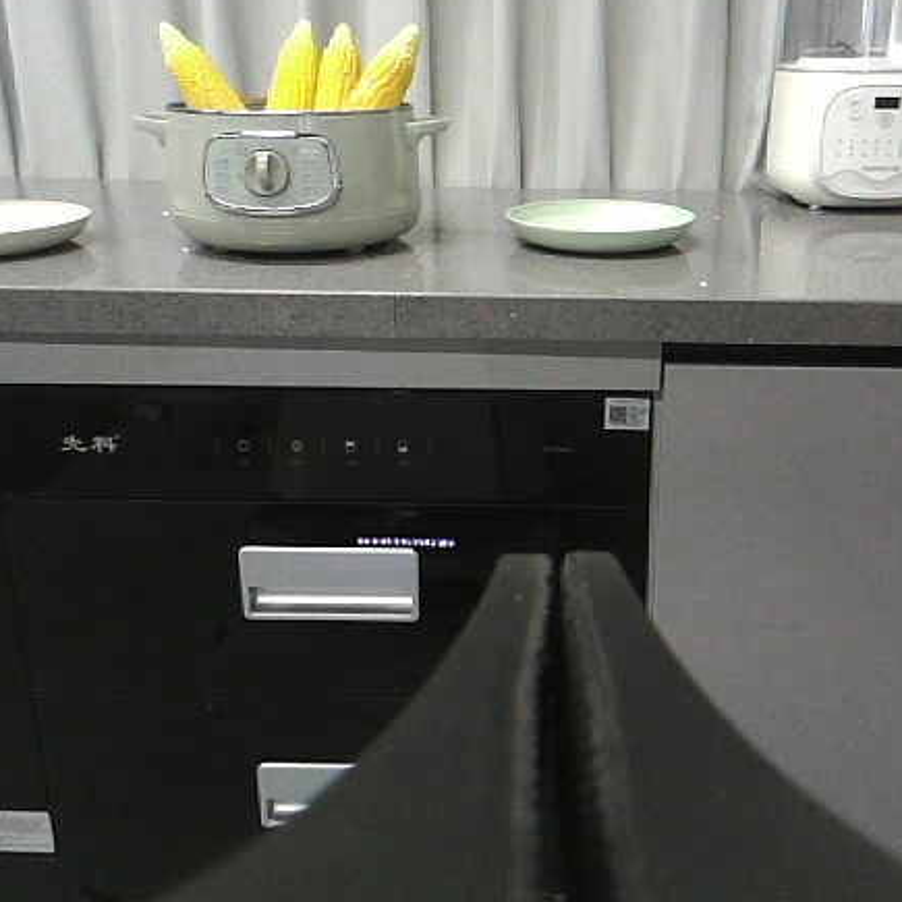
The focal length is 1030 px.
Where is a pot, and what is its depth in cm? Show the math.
Pixel: (262, 181)
Opposite edges: (168, 178), (417, 178)
Span in the image = 417 - 168 = 249 px
Physical span ≈ 23.1 cm
Distance from the camera = focal length * physical span / span in the image = 1030 * 23.1 / 249 = 95.6 cm
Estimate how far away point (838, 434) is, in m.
0.894
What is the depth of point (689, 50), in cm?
138.1
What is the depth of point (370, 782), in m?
0.073
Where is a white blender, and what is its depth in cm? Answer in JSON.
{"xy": [861, 88], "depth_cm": 120.2}
